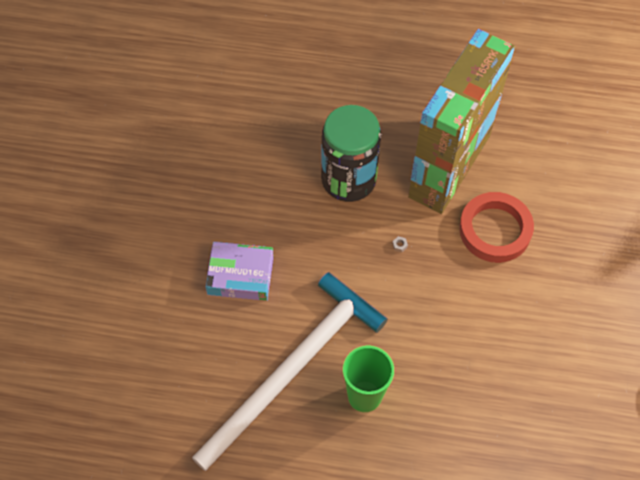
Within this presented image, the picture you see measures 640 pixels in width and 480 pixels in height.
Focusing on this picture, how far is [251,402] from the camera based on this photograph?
137.4cm

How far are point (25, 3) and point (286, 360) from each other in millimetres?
791

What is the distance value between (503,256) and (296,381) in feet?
1.159

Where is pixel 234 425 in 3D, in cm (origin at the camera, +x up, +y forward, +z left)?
(-24.8, 135.9, 11.4)

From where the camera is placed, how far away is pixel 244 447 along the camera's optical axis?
4.499 feet

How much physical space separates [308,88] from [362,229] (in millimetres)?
271

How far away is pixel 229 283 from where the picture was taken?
1451mm

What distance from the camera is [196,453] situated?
1348mm

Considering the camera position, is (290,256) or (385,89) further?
(385,89)

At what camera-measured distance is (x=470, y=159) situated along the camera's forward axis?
1.531 m

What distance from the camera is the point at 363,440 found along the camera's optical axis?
1.377 m

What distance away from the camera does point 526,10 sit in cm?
172.0

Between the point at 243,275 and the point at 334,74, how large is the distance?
40.1 centimetres

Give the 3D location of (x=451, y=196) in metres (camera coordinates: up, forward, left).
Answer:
(0.066, 1.537, -0.199)

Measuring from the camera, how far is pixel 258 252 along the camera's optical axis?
1.474 metres

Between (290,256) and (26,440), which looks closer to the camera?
(26,440)
